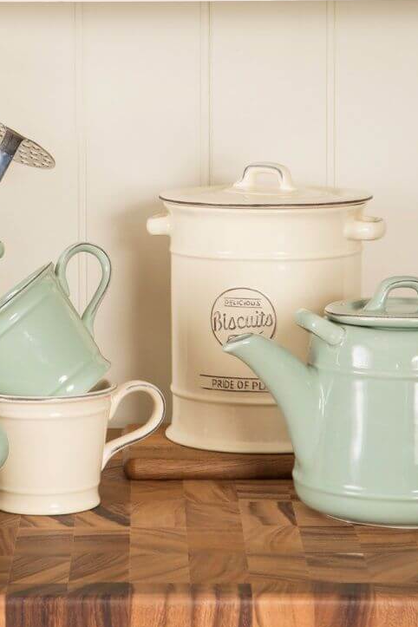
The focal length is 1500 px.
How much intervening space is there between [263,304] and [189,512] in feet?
0.67

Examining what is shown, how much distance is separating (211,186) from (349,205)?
0.22 m

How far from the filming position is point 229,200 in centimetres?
133

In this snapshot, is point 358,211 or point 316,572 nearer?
point 316,572

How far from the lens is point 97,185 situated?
1.51 meters

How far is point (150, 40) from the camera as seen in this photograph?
1.48 meters

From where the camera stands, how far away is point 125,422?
153cm

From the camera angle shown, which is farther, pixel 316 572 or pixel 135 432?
pixel 135 432

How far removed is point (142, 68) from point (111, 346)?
0.28 m

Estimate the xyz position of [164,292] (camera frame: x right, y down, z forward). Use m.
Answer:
(-0.05, -0.02, 1.53)

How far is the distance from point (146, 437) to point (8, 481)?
7.8 inches

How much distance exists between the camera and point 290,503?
126cm

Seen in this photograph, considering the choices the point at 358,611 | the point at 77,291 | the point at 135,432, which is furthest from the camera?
the point at 77,291

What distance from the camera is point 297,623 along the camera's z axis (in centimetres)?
104

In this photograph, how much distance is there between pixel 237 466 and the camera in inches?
52.0

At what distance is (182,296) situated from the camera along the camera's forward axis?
1373 mm

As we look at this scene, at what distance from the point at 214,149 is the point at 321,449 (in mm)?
423

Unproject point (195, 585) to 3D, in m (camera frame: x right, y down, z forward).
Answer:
(-0.01, 0.19, 1.05)

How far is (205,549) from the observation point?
1.14m

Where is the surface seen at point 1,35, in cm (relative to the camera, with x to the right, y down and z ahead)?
(-21, -28, 147)

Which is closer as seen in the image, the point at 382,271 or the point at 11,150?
the point at 11,150

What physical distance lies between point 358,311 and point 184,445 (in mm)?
267

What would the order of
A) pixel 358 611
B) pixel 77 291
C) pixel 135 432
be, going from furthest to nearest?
pixel 77 291
pixel 135 432
pixel 358 611
